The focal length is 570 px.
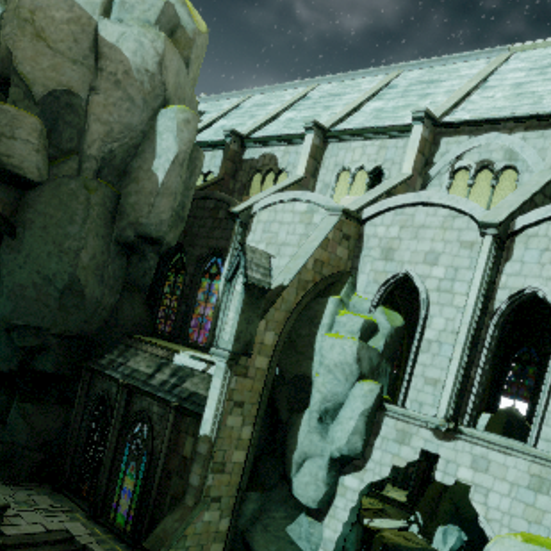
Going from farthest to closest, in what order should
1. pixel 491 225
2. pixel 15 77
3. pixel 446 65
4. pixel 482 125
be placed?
pixel 446 65
pixel 15 77
pixel 482 125
pixel 491 225

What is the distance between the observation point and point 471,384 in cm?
1715

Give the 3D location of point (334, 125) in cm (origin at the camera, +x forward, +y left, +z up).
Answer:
(2941, -294, 695)

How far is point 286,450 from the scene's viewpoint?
63.6ft

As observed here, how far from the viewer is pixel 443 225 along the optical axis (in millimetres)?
19432

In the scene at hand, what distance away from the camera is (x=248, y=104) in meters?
39.8

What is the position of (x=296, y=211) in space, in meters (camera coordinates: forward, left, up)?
(24.26, -0.94, 2.42)

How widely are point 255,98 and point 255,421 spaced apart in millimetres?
26731

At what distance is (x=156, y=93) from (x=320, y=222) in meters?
9.12

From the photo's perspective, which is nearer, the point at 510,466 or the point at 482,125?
the point at 510,466

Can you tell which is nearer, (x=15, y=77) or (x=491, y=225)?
(x=491, y=225)

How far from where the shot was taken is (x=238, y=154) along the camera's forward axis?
33.2m

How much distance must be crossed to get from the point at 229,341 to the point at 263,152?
16.2 meters

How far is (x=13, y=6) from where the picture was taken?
26.1 m

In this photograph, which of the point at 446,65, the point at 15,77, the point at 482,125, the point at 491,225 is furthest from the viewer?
the point at 446,65

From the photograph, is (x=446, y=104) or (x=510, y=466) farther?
(x=446, y=104)

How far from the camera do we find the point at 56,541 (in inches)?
773

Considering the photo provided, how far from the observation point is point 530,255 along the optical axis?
17056 millimetres

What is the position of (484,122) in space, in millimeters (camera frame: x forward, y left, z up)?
(23299, -8161, 5728)

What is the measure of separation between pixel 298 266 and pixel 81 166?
1048 cm

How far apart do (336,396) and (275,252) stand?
7.74m

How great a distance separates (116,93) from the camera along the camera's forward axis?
2480 cm

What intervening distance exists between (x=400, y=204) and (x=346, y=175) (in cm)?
1007
